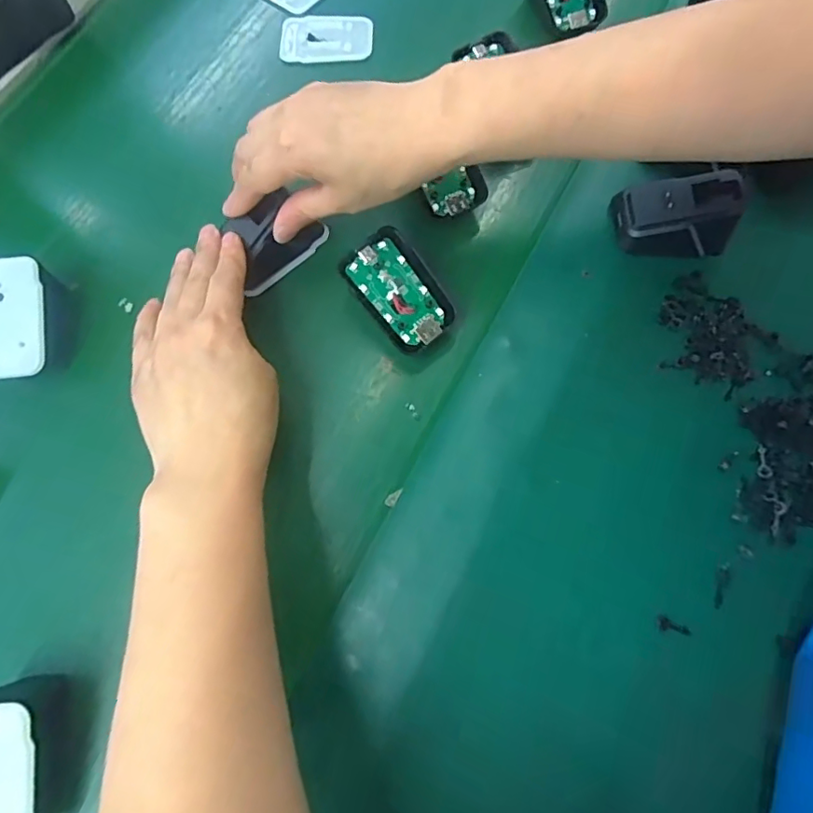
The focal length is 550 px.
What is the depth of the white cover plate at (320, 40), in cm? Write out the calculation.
Edge pixels: (280, 40), (373, 40)
Physical span ≈ 7.1 cm
Span in the image = 373 - 280 = 93 px
Distance from the camera = focal length · physical span / span in the image = 550 · 7.1 / 93 = 42.0 cm
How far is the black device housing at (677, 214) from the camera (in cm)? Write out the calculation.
Edge pixels: (613, 227), (746, 205)
Physical span ≈ 8.0 cm
Span in the image = √((746 - 613)² + (227 - 205)²) = 135 px
Distance from the camera = focal length · physical span / span in the image = 550 · 8.0 / 135 = 32.6 cm
